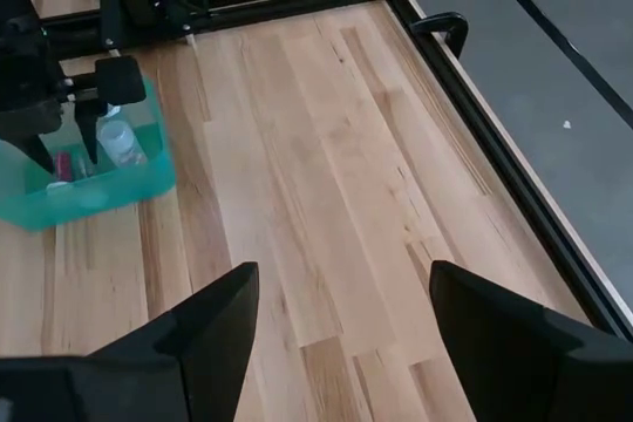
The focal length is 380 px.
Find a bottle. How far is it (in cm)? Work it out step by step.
Position in the image: (116, 138)
Edges: (106, 152), (135, 137)
Apparent size = √((135 - 106)² + (152 - 137)²) = 33 px
Physical size ≈ 3.3 cm
Distance = focal length × physical size / apparent size = 380 × 3.3 / 33 = 38.0 cm
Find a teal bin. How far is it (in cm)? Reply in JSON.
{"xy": [9, 195], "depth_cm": 38.7}
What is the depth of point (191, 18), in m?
0.540
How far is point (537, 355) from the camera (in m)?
0.062
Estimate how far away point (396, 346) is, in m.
0.349
